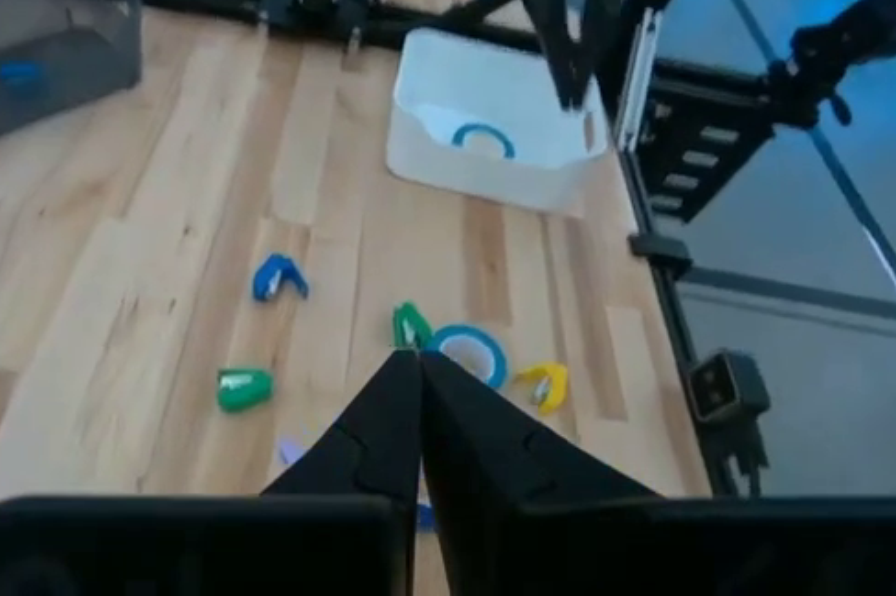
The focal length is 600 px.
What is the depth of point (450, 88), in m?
0.62
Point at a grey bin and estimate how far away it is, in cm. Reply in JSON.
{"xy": [13, 30], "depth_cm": 60.4}
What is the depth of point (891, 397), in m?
1.60
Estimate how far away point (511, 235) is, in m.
0.56
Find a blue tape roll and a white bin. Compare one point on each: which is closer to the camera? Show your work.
Blue tape roll: at (461, 340), depth ≈ 45.3 cm
White bin: at (491, 90), depth ≈ 61.3 cm
Depths: 45.3 < 61.3
Closer: blue tape roll
